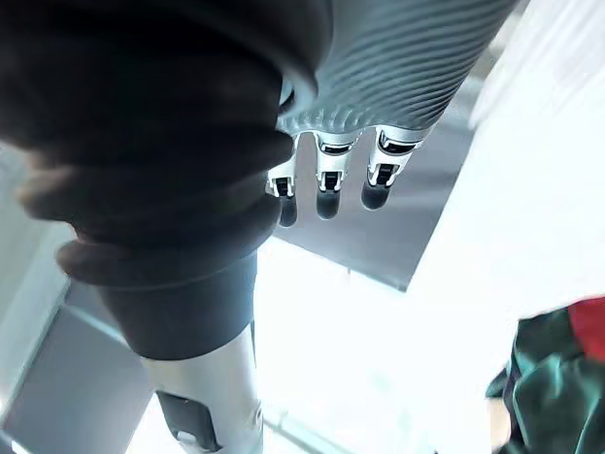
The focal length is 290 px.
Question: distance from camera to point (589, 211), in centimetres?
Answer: That's 28.0 centimetres.

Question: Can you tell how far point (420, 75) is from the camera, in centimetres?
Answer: It's roughly 7.8 centimetres from the lens.

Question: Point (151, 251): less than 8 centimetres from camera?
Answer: yes

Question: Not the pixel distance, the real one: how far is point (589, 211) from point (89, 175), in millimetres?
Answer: Best guess: 383 millimetres.

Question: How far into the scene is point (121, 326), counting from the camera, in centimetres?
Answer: Approximately 6.8 centimetres.

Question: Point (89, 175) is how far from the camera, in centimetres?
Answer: 5.0 centimetres.

